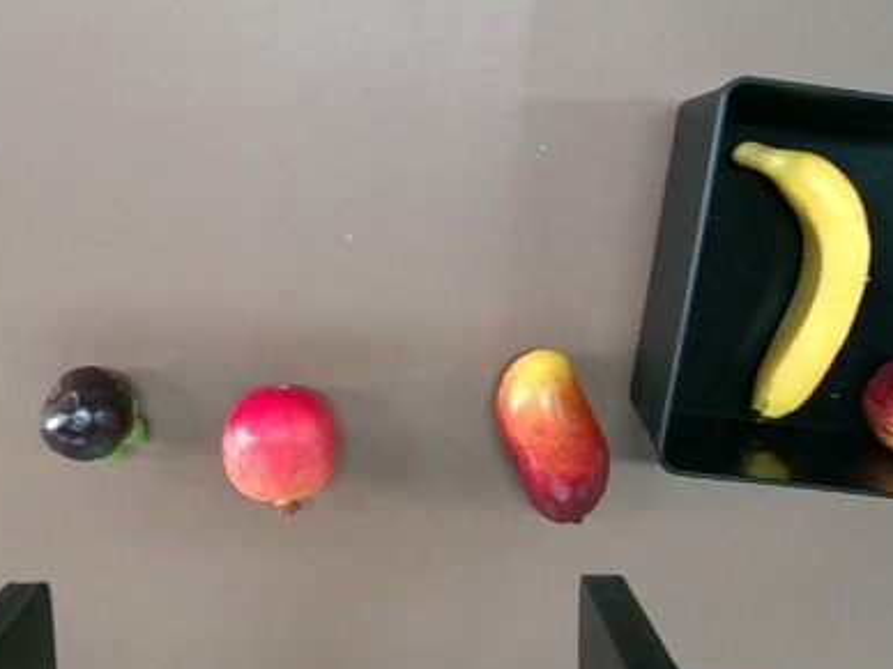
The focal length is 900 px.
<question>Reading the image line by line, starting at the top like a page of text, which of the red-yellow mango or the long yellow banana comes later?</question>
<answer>the red-yellow mango</answer>
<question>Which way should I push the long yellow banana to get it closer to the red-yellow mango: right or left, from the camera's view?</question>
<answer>left</answer>
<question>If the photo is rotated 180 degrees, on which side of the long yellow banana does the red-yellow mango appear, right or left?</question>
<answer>right</answer>
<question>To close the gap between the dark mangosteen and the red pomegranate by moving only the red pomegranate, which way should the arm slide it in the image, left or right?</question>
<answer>left</answer>
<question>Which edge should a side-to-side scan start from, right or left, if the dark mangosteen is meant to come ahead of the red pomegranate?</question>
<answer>left</answer>
